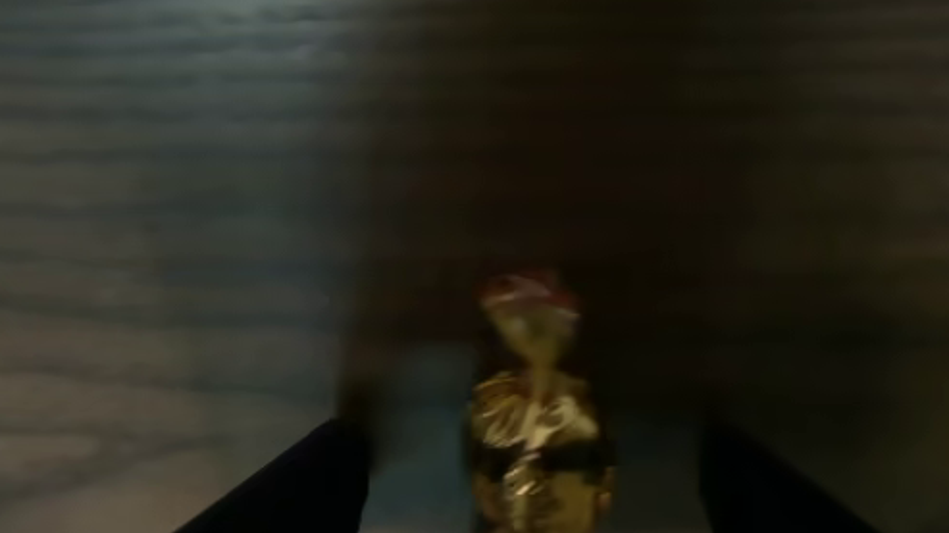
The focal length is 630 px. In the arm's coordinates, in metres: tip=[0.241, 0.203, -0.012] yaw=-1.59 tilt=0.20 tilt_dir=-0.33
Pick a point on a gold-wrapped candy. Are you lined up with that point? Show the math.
Gold-wrapped candy: pixel (539, 443)
Where the gripper would land: (548, 417)
Gap right in the image ≈ -0.001 m
Gap up in the image ≈ 0.008 m (measured parallel to the ground, though from here the point appears below the landing spot)
Image right, in the arm's axes = (cos(yaw), sin(yaw)) = (cos(-1.59), sin(-1.59)) = (-0.019, -1.000)
Image up, in the arm's axes = (-sin(yaw), cos(yaw)) = (1.000, -0.019)
Move = gap right × image right + gap up × image up = -0.001 × (-0.019, -1.000) + 0.008 × (1.000, -0.019) = (0.008, 0.001) m
Goal = tip + move = (0.241, 0.203) + (0.008, 0.001) = (0.249, 0.204) m
Length of the move = √(0.008² + 0.001²) = 0.008 m
Lined up (within 0.02 m)? 0.008 < 0.02, so yes
